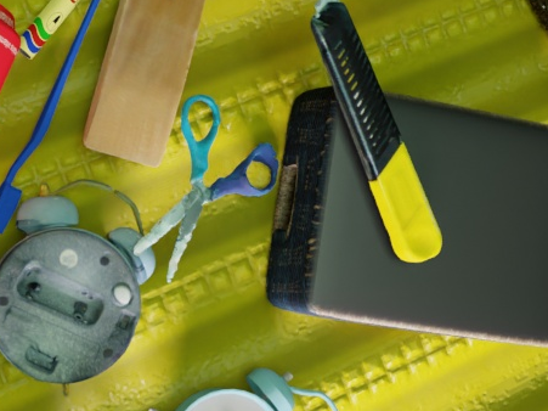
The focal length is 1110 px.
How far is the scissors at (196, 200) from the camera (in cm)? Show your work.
Edges: (273, 146), (166, 279)
Actual span parallel to the image plane ≈ 10.5 cm
Span in pixels = √((273 - 166)² + (279 - 146)²) = 171 px
Depth = focal length × actual span / span in pixels = 1110 × 10.5 / 171 = 68.2 cm
